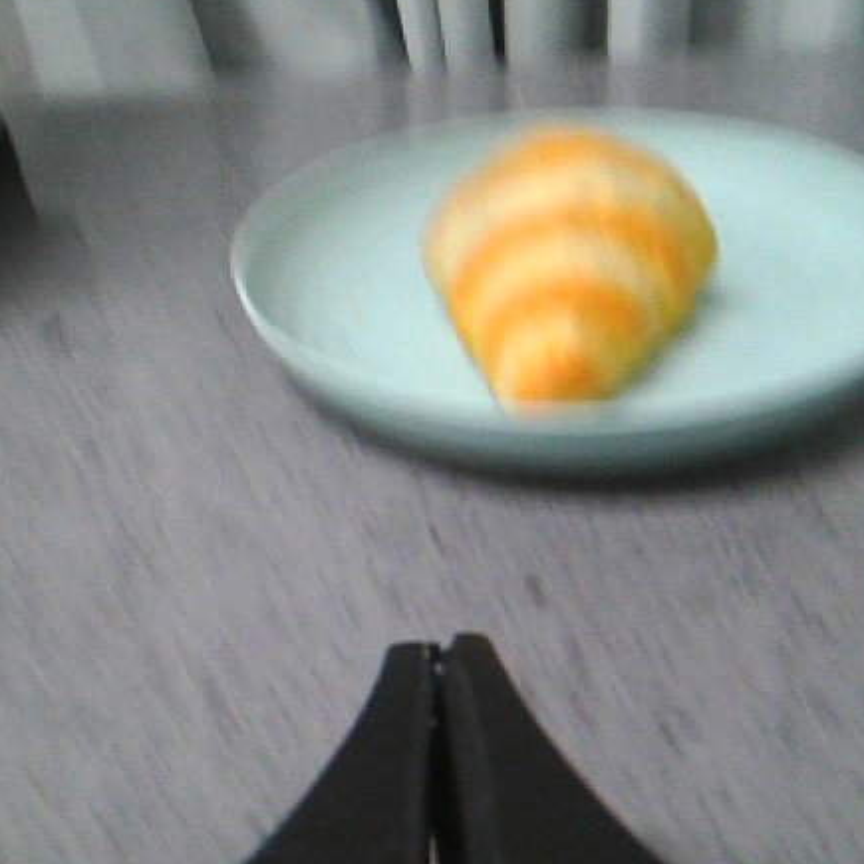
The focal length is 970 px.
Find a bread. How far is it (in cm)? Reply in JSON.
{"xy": [571, 257], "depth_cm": 25.2}
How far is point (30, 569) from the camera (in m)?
0.232
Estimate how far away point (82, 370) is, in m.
0.308
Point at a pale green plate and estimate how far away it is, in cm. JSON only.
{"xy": [819, 350], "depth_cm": 27.0}
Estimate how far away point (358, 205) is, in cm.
35.6
